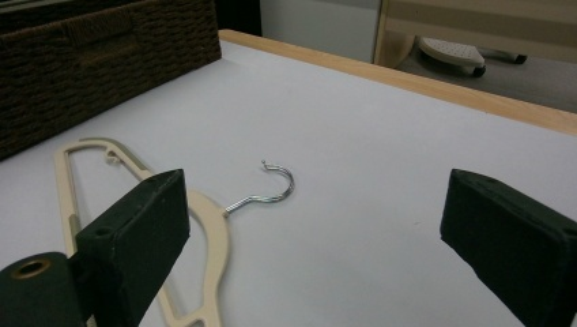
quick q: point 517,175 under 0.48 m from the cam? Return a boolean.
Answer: true
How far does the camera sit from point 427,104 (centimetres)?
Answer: 39.8 cm
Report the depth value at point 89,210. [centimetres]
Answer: 28.9 cm
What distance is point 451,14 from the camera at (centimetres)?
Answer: 123.4 cm
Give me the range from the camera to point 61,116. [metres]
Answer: 0.379 m
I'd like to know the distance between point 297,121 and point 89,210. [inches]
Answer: 9.8 in
